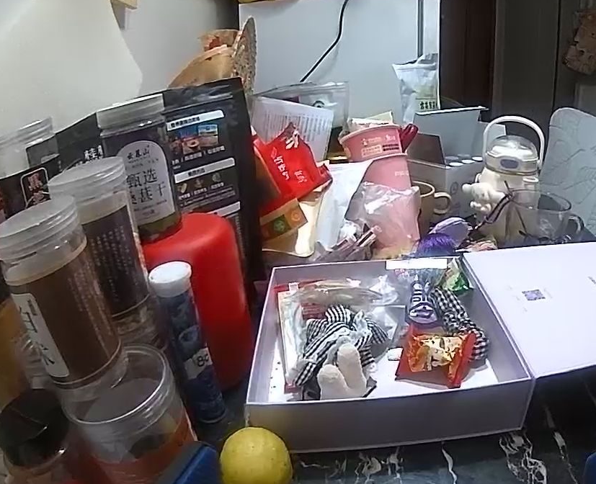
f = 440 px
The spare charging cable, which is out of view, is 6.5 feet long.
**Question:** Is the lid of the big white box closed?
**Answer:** No, it's open

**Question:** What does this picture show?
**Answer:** A cluttered dark countertop holds an open white box of small items, with jars, a red container and a yellow fruit to its left and packets, cups and a pale kettle-like container behind it.

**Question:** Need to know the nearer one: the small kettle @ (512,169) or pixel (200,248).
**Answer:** Pixel (200,248)

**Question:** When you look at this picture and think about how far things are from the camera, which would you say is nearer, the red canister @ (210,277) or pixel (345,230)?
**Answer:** The red canister @ (210,277)

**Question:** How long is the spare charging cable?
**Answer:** The spare charging cable is 6.5 feet long.

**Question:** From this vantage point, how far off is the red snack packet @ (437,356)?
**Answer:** 37.1 cm

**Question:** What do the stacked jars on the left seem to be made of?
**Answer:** Clear plastic

